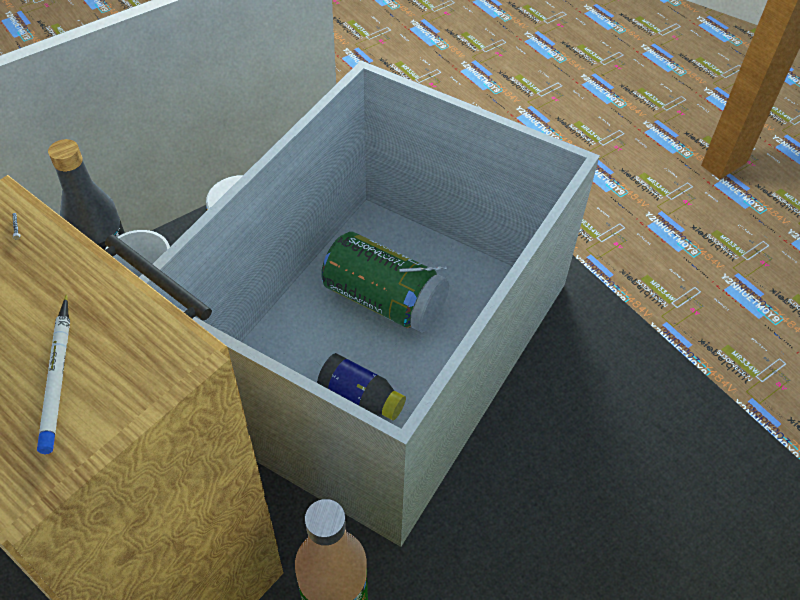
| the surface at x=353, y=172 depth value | 1.092 metres |
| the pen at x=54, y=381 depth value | 0.529 metres |
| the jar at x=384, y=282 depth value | 0.991 metres |
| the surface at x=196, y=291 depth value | 0.881 metres |
